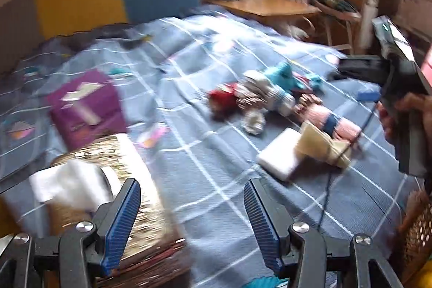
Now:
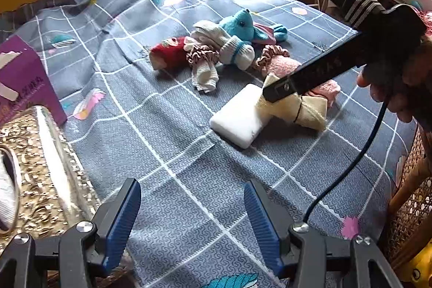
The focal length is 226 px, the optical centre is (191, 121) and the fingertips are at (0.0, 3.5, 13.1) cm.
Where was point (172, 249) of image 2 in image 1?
[223, 254]
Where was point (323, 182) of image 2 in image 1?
[343, 209]
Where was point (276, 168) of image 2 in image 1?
[307, 197]
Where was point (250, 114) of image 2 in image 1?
[289, 154]
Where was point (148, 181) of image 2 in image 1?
[206, 202]
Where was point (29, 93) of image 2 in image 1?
[107, 120]
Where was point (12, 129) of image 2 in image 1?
[101, 149]
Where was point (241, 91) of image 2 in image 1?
[281, 134]
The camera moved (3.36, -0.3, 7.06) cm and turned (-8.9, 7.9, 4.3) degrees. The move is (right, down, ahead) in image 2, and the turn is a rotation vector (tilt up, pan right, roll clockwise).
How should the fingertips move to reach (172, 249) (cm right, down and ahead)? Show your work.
Same point in image 1: (223, 254)
Lens distortion: too large to triangulate
Estimated depth ≈ 19.0 cm
Right of the camera ≈ -1.8 cm
Down from the camera ≈ 12.2 cm
Offset = (right, down, depth) - fingertips = (-1.8, 12.2, 19.0) - (0.0, 3.5, 13.1) = (-1.8, 8.7, 5.9) cm
Between the fingers? no
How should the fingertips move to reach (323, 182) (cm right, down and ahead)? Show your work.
Same point in image 1: (343, 209)
Lens distortion: too large to triangulate
Estimated depth ≈ 23.2 cm
Right of the camera ≈ 15.9 cm
Down from the camera ≈ 7.3 cm
Offset = (right, down, depth) - fingertips = (15.9, 7.3, 23.2) - (0.0, 3.5, 13.1) = (15.9, 3.8, 10.1) cm
Between the fingers? no
